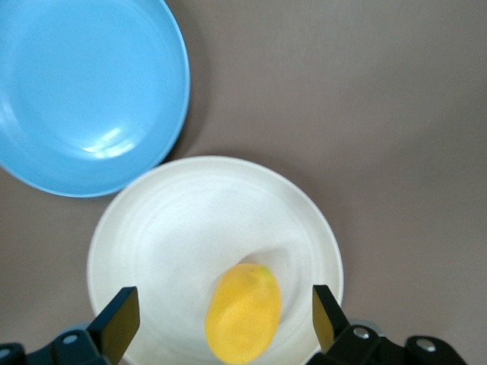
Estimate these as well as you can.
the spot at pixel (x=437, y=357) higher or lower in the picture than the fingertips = lower
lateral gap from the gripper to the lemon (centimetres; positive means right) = 1.1
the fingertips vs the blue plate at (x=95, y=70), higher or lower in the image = lower
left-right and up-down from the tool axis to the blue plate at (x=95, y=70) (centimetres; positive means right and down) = [-11.5, -14.5]
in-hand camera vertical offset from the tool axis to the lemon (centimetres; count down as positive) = 3.7
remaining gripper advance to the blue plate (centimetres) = 10.2
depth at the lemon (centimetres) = 21.2
